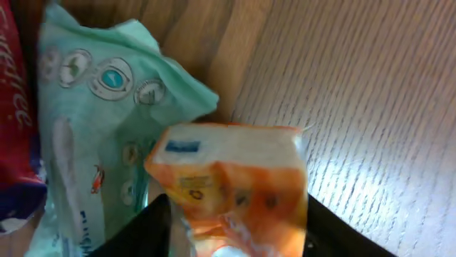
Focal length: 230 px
1. Someone meant to say 'the left one' of the orange packet @ 235,179 and the teal wipes pack @ 107,107, as the camera sees them, but said 'the right one' by mistake. Which did they intend, the teal wipes pack @ 107,107 or the orange packet @ 235,179?
the teal wipes pack
2. If one sentence says the teal wipes pack @ 107,107 is not left of centre and another says the teal wipes pack @ 107,107 is not right of centre, which sentence is correct, the first or the second?
the second
